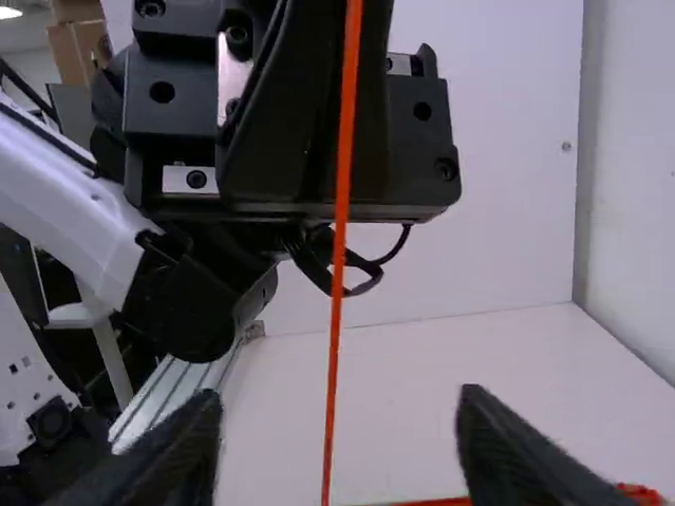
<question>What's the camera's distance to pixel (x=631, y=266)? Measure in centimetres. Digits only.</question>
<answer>65.9</answer>
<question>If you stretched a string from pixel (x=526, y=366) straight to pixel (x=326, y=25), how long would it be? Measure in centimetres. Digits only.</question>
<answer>67.0</answer>
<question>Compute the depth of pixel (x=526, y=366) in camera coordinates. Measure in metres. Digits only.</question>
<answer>0.637</answer>
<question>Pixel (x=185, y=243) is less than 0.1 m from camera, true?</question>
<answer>no</answer>
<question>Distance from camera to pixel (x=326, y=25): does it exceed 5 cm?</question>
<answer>yes</answer>
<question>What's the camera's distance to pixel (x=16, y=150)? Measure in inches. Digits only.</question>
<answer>8.9</answer>
